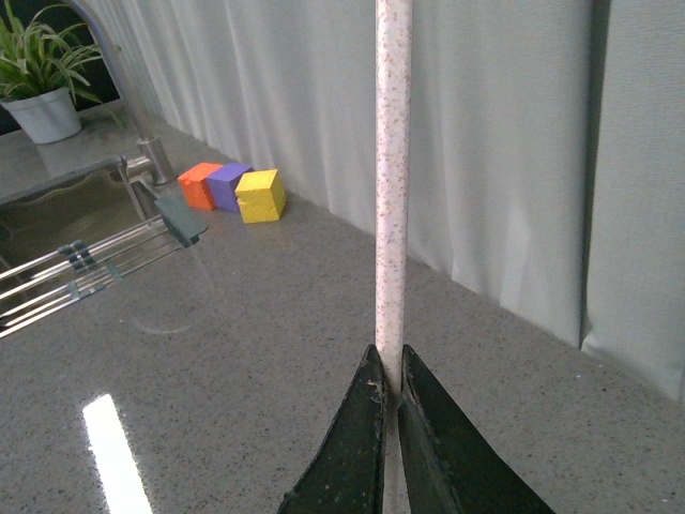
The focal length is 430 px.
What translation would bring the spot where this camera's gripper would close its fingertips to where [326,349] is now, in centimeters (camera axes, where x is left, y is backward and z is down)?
(2.5, -35.0, 7.0)

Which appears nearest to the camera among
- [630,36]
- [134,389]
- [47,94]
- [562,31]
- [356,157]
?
[630,36]

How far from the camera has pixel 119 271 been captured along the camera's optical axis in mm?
662

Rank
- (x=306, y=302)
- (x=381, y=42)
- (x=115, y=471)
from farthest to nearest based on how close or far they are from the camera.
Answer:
1. (x=306, y=302)
2. (x=115, y=471)
3. (x=381, y=42)

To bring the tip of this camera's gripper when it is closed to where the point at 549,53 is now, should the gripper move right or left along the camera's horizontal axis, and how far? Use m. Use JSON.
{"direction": "right", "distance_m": 0.134}

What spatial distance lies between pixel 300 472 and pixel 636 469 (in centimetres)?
25.2

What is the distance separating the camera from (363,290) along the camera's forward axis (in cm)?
52.1

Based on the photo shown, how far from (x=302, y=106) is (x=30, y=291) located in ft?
1.676

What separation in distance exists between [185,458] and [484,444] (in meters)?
0.371

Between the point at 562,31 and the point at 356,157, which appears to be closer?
the point at 562,31

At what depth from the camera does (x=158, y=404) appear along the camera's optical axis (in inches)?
16.84

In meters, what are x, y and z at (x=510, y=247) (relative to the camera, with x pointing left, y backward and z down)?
(-0.166, -0.424, -0.014)

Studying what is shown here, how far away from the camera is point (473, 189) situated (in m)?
0.421

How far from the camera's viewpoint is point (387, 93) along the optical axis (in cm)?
7.8

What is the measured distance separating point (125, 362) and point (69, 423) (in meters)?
0.082

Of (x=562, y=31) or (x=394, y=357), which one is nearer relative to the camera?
(x=394, y=357)

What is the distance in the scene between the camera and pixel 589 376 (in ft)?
1.236

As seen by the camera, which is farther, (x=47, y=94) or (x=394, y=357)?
(x=47, y=94)

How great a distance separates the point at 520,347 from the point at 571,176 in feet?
0.585

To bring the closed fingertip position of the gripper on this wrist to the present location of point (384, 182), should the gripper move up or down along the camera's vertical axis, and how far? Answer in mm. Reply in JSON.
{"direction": "up", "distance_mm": 38}

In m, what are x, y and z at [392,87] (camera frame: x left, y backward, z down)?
(-0.009, -0.077, -0.032)

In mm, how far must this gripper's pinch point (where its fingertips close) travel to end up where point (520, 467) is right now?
290

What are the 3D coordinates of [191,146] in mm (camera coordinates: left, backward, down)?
(365, -1021, -279)

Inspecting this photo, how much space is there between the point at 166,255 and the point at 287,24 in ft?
1.263

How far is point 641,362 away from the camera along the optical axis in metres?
0.350

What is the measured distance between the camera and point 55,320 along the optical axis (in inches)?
22.90

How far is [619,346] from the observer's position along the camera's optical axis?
35.6 cm
